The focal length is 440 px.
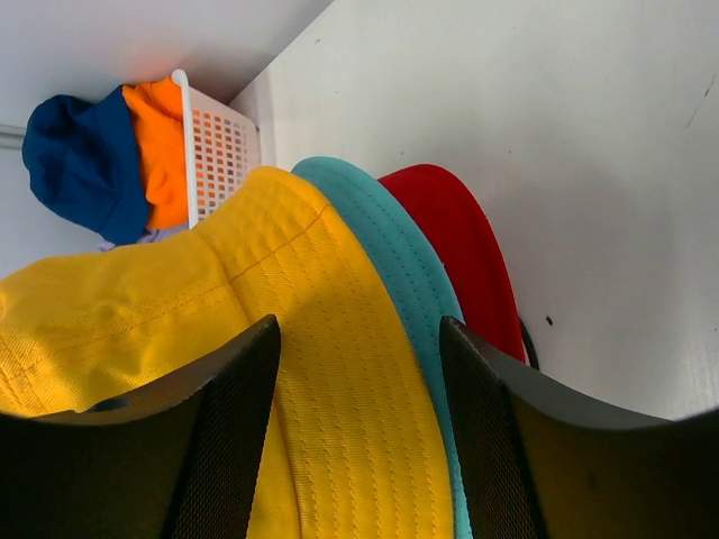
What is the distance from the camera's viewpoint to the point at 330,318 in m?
0.150

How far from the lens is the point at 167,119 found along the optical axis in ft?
1.715

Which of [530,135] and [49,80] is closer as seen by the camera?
[530,135]

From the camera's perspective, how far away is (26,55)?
502 millimetres

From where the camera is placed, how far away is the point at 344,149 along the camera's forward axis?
0.429 metres

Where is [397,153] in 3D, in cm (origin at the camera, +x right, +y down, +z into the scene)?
(2.7, -10.1, 37.2)

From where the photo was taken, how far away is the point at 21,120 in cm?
65.7

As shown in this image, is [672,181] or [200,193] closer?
[672,181]

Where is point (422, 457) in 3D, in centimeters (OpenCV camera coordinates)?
(1.9, 6.0, 14.2)

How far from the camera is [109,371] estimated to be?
14.1 centimetres

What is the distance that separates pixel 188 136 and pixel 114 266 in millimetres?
361

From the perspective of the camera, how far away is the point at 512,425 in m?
0.076

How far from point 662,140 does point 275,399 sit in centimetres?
22.5

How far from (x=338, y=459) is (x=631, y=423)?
0.098 meters

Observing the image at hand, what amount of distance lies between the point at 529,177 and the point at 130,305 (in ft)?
0.778

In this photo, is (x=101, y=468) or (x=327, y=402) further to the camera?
(x=327, y=402)

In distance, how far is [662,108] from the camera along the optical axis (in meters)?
0.221
